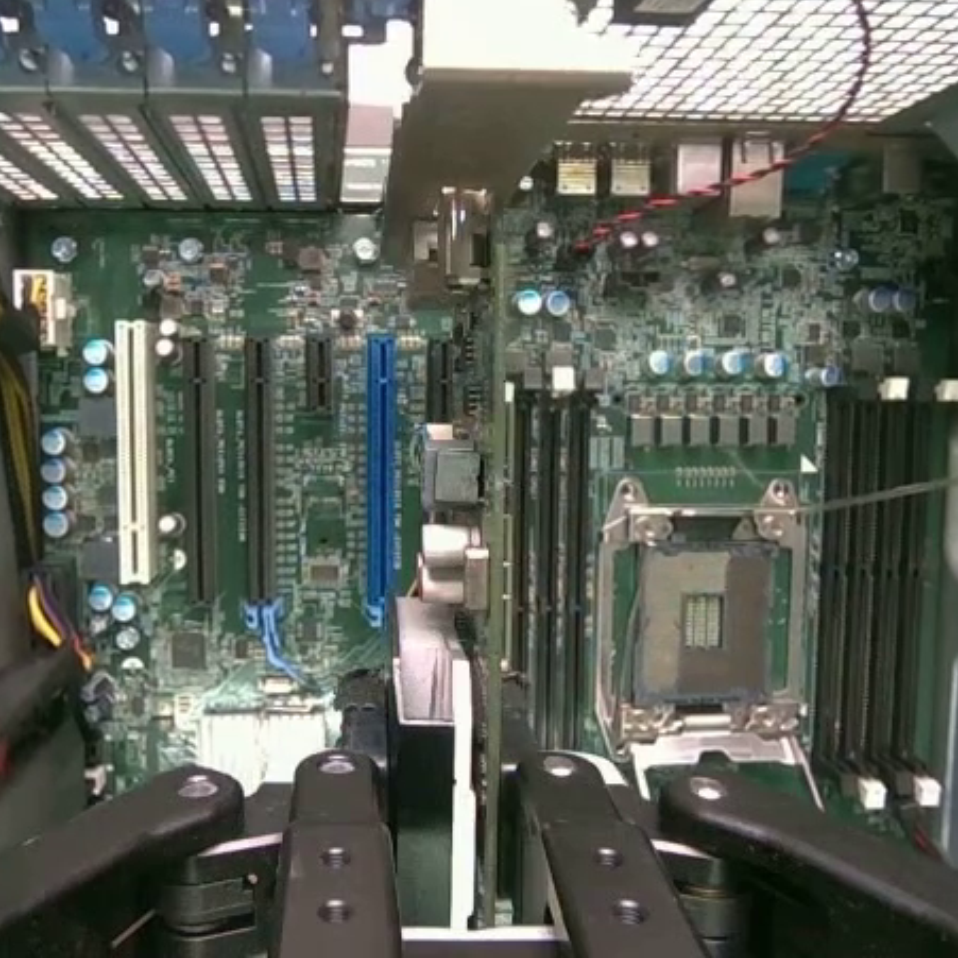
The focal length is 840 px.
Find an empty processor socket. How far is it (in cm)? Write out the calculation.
Location: (704, 619)
Endpoints: (704, 544), (704, 704)
Span in pixels = 704 - 544 = 160 px
Real span ~ 5.8 cm
Distance = focal length * real span / span in pixels = 840 * 5.8 / 160 = 30.4 cm
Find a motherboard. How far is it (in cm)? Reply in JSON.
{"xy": [323, 472], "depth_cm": 28.7}
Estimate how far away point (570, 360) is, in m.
0.285
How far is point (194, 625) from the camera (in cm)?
28.7
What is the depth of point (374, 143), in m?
0.210
